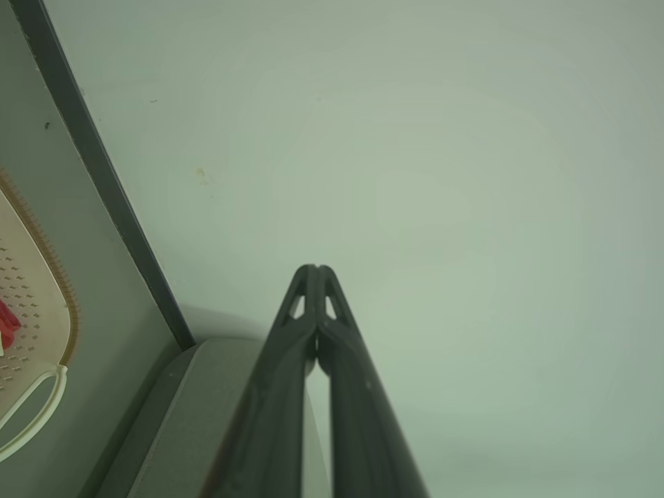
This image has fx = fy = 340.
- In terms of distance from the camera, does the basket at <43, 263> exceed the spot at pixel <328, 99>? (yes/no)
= No
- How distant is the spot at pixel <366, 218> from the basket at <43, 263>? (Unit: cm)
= 47.7
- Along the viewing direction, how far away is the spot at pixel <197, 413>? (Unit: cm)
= 61.4
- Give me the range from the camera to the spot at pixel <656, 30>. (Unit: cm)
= 43.6
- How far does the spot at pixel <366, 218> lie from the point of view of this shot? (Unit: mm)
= 615
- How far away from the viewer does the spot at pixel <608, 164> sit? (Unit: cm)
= 53.3
